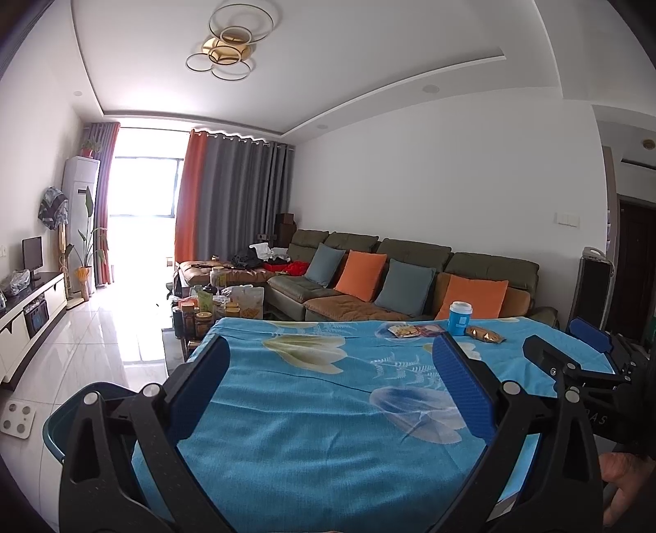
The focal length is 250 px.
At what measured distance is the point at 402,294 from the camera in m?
1.847

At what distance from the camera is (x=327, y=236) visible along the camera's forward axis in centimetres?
305.2

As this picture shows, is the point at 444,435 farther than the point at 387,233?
No

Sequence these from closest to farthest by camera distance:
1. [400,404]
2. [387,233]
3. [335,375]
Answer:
[400,404] → [335,375] → [387,233]

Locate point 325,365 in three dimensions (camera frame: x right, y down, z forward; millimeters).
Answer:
(-6, 173, 408)

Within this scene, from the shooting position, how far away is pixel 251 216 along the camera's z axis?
3.987 metres

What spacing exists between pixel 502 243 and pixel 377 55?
185.4 centimetres

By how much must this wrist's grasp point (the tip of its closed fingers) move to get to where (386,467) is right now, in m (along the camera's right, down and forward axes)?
(0.060, 0.176, 0.063)

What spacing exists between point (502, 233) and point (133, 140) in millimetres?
4816

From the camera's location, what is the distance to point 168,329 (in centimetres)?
111.5

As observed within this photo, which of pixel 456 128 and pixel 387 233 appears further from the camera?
pixel 387 233

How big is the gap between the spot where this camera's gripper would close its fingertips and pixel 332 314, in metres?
1.620

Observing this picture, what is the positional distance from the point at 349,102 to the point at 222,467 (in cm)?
305.5

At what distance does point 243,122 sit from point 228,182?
994mm

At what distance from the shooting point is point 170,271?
133.38 inches

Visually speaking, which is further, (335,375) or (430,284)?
(430,284)

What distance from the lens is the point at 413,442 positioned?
0.230 m

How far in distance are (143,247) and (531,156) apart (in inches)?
192.17

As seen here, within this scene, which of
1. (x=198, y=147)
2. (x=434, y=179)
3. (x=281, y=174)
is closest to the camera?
(x=434, y=179)

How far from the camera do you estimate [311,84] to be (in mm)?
2153

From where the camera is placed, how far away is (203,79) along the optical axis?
6.031 feet

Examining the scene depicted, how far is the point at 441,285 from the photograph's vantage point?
171.2cm

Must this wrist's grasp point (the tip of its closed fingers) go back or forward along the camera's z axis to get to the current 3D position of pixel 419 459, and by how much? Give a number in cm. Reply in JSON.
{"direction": "forward", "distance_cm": 7.0}

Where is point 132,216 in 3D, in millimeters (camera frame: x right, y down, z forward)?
(-3025, -744, 2942)

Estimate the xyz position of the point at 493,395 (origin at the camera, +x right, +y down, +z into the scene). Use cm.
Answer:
(5.5, 4.3, 6.2)

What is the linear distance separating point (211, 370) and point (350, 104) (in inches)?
119.74

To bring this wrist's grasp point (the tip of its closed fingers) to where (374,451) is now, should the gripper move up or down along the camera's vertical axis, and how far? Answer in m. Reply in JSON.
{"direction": "down", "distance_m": 0.172}
